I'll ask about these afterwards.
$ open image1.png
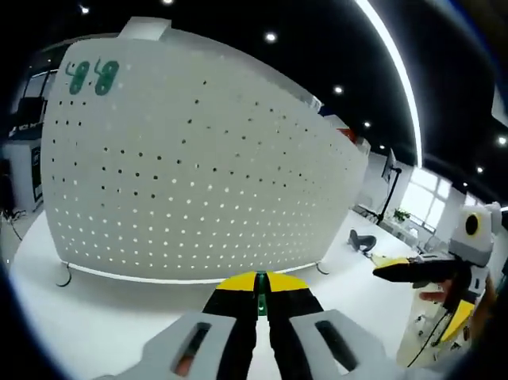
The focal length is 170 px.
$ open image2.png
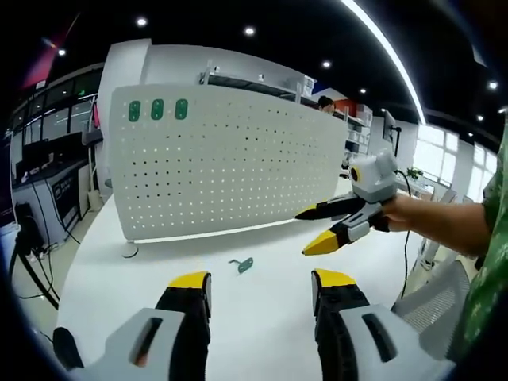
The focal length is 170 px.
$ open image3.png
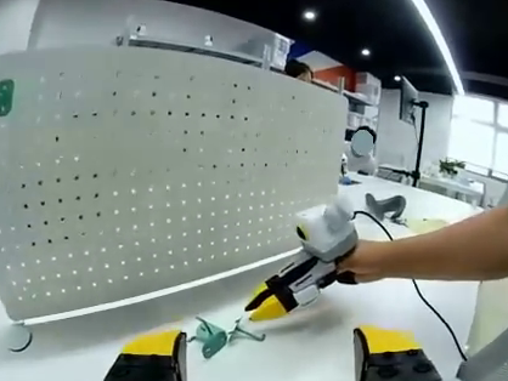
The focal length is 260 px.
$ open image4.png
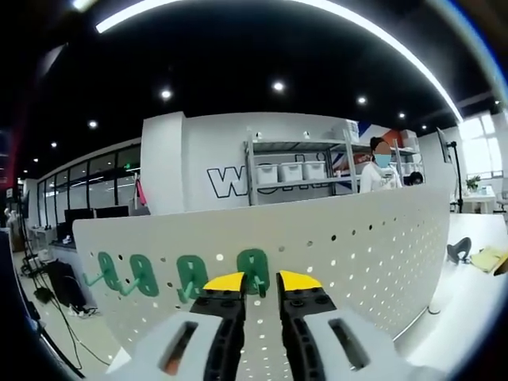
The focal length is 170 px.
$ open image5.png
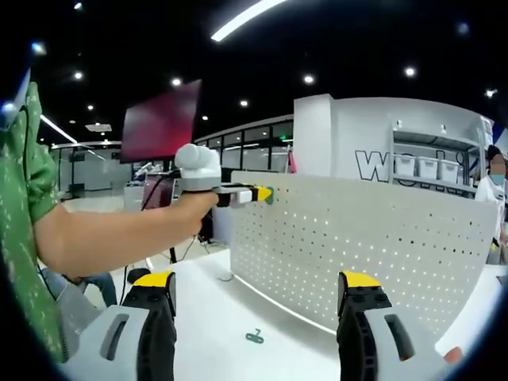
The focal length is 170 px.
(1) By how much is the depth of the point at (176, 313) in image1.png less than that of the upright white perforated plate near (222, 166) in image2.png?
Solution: 0.176 m
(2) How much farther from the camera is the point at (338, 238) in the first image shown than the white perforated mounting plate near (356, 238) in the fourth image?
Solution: 0.654 m
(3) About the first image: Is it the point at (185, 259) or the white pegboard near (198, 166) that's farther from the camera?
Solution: the point at (185, 259)
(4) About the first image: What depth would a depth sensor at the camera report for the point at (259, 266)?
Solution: roughly 0.354 m
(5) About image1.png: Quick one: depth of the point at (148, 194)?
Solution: roughly 0.186 m
